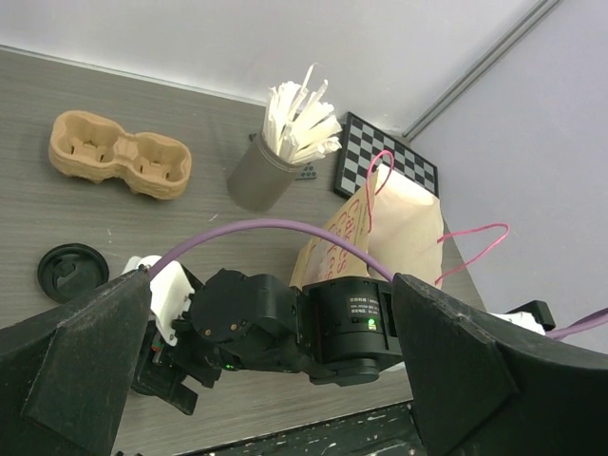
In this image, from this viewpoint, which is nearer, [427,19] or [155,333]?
[155,333]

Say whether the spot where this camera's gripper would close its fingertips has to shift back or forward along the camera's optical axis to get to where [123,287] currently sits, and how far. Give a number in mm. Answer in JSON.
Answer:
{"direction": "back", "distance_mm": 29}

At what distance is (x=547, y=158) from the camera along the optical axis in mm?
969

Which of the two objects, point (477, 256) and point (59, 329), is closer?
point (59, 329)

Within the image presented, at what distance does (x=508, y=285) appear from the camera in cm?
102.1

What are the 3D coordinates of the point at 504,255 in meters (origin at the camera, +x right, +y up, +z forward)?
(0.490, -0.066, 1.035)

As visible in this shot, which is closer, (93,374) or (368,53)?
(93,374)

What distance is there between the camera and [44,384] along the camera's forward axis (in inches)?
3.04

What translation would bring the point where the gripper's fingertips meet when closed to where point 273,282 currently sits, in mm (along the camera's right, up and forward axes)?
(-11, -22, 160)

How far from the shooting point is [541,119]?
38.67 inches

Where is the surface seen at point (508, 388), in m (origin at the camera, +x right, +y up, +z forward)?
(0.037, -0.029, 0.077)

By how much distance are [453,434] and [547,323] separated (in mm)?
397

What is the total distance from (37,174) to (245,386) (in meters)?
0.463

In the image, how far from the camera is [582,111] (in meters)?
0.915

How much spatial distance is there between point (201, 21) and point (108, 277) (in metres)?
0.532

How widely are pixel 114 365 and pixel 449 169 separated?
1.183 meters

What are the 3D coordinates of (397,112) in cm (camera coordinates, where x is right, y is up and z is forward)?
(26.8, 33.4, 120.7)

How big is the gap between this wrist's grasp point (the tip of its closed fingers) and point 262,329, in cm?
16.1

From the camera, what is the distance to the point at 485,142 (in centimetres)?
109.7

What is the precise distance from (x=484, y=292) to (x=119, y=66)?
1.003m

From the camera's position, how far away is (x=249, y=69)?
92.8 cm

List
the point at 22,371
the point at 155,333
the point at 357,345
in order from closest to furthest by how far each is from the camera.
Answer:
the point at 22,371 < the point at 357,345 < the point at 155,333

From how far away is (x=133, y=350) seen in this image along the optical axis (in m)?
0.127

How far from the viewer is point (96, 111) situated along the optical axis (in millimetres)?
734

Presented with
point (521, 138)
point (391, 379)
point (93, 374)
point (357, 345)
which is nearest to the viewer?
point (93, 374)

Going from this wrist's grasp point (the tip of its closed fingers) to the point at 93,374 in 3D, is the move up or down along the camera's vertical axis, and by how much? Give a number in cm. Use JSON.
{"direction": "down", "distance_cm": 1.8}

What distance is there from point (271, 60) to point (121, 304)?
2.951 feet
